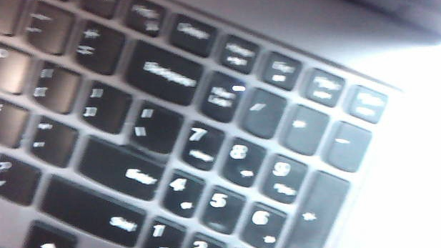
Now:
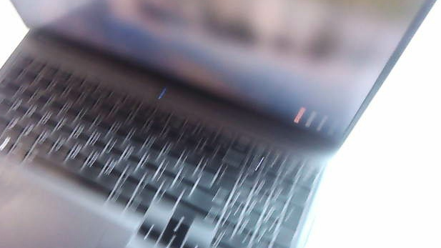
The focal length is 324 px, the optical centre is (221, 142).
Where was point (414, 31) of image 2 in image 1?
out of view
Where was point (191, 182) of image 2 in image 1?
[62, 152]
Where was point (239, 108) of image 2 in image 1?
out of view
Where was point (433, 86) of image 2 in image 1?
out of view
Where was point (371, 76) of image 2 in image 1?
out of view
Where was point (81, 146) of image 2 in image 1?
out of view
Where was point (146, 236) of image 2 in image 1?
out of view
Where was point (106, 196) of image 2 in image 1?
out of view
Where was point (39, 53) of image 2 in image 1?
out of view
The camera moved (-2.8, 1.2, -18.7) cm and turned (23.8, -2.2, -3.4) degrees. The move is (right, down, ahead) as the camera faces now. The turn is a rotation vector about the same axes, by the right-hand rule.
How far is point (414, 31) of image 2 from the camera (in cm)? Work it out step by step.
Same point in image 1: out of view, so can't triangulate
Depth ≈ 17.7 cm
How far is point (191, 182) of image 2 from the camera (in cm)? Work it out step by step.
Same point in image 1: (62, 152)
Lens distortion: small
With the camera's turn undone = (62, 152) rotated by (-23.8, 2.2, 3.4) degrees = (58, 285)
Parallax in x = 58 - 191 = -133 px
Pixels from centre = 58 - 221 = -163 px
Depth = (focal length · move right - pixels from centre · move ahead) / parallax = (324 · (-2.8) - (-163) · (-18.7)) / (-133) = (-907.2 - 3048.1) / (-133) = -3955.3 / (-133) = 29.7 cm
